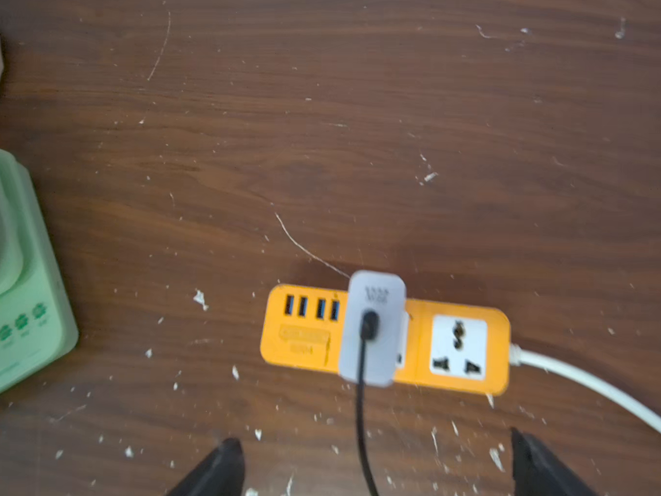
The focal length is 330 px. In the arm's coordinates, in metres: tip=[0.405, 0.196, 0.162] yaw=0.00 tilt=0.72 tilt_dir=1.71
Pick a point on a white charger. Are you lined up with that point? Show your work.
White charger: pixel (374, 331)
Going straight down, the gripper lands at: (400, 402)
Gap right in the picture ≈ -0.010 m
Gap up in the picture ≈ 0.039 m
Picture right, in the arm's axes = (cos(yaw), sin(yaw)) = (cos(0.00), sin(0.00)) = (1.000, 0.000)
Picture up, in the arm's axes = (-sin(yaw), cos(yaw)) = (0.000, 1.000)
Move = gap right × picture right + gap up × picture up = -0.010 × (1.000, 0.000) + 0.039 × (0.000, 1.000) = (-0.010, 0.039) m
Target = tip + move = (0.405, 0.196) + (-0.010, 0.039) = (0.395, 0.235) m
Distance to move = √((-0.010)² + 0.039²) = 0.040 m
Lined up (within 0.02 m)? 0.040 ≥ 0.02, so no
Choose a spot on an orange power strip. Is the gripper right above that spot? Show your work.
Orange power strip: pixel (300, 354)
Going straight down, the gripper lands at: (400, 402)
Gap right in the picture ≈ -0.064 m
Gap up in the picture ≈ 0.029 m
Picture right, in the arm's axes = (cos(yaw), sin(yaw)) = (cos(0.00), sin(0.00)) = (1.000, 0.000)
Picture up, in the arm's axes = (-sin(yaw), cos(yaw)) = (0.000, 1.000)
Move = gap right × picture right + gap up × picture up = -0.064 × (1.000, 0.000) + 0.029 × (0.000, 1.000) = (-0.064, 0.029) m
Target = tip + move = (0.405, 0.196) + (-0.064, 0.029) = (0.341, 0.225) m
Distance to move = √((-0.064)² + 0.029²) = 0.070 m
Lined up (within 0.02 m)? 0.070 ≥ 0.02, so no
